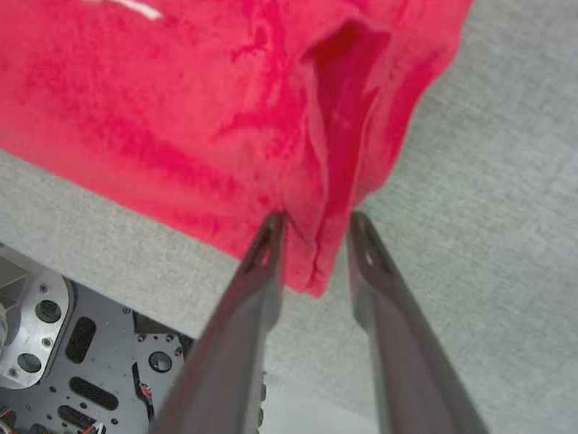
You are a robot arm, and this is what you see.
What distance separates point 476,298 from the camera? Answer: 12.4 cm
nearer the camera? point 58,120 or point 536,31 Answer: Point 536,31
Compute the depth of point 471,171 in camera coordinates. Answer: 10.9 cm
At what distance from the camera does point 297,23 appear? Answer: 9.4 cm
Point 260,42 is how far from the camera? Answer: 9.7 cm
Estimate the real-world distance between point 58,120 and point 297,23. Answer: 8.4 cm
